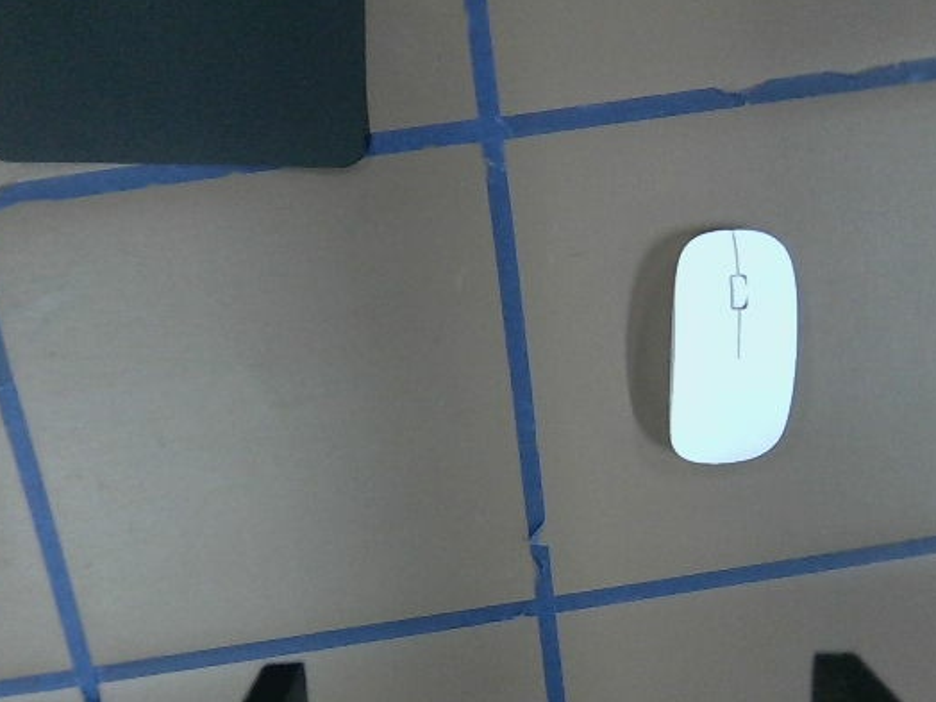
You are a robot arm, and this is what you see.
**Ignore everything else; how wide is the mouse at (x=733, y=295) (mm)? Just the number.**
59

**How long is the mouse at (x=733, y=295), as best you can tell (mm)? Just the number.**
113

